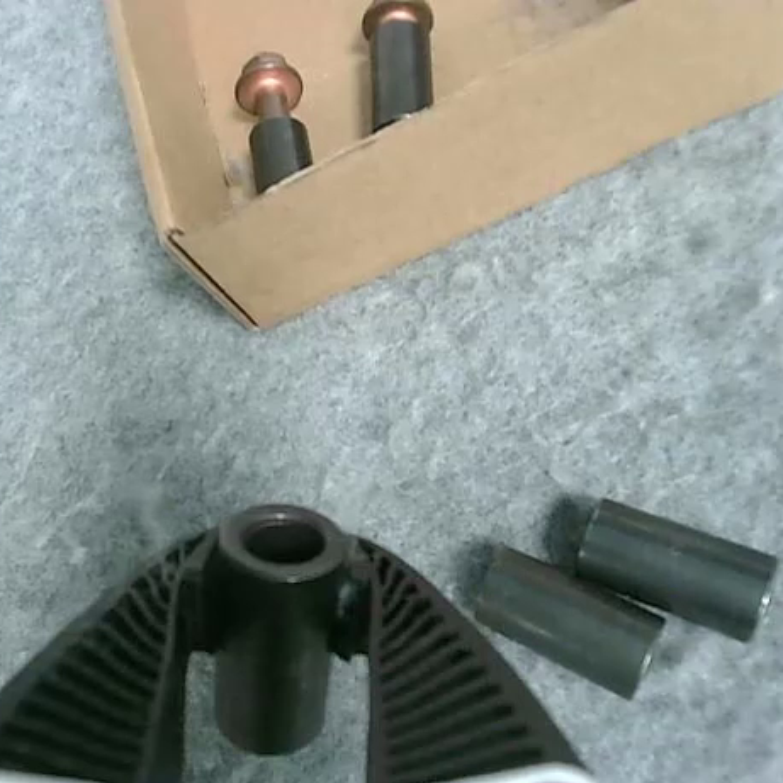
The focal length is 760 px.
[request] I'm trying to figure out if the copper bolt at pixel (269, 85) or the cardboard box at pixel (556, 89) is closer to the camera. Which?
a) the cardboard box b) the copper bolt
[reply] a)
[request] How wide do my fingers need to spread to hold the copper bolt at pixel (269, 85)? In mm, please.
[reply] 19 millimeters.
